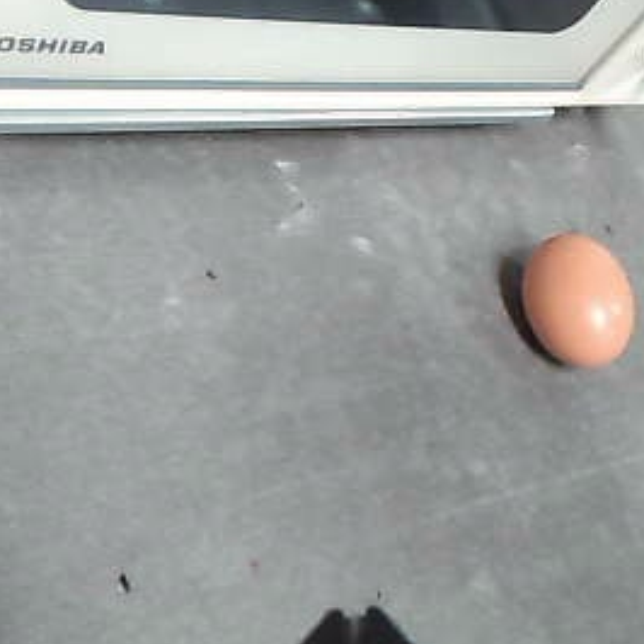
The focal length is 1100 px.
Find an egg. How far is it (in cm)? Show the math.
Position in the image: (579, 299)
Endpoints: (547, 239), (608, 361)
Size in pixels = √((608 − 547)² + (361 − 239)²) = 136 px
Real size ≈ 5.8 cm
Depth = focal length × real size ÷ size in pixels = 1100 × 5.8 ÷ 136 = 46.9 cm
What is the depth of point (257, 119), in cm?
42.1
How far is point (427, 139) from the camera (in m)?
0.496
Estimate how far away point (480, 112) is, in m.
0.490
